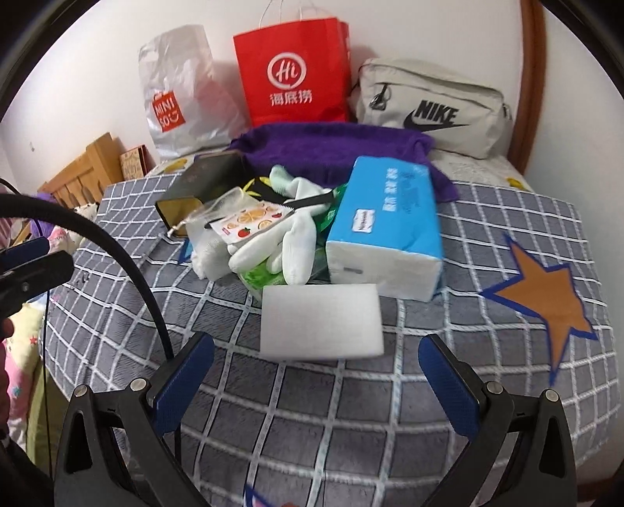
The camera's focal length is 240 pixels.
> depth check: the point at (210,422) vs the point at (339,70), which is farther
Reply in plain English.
Looks like the point at (339,70).
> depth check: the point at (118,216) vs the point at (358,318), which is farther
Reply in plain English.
Looks like the point at (118,216).
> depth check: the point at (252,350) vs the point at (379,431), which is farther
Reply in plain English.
Looks like the point at (252,350).
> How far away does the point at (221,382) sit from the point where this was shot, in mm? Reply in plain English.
About 161 millimeters.
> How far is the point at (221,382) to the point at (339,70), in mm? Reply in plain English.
roughly 533 millimeters
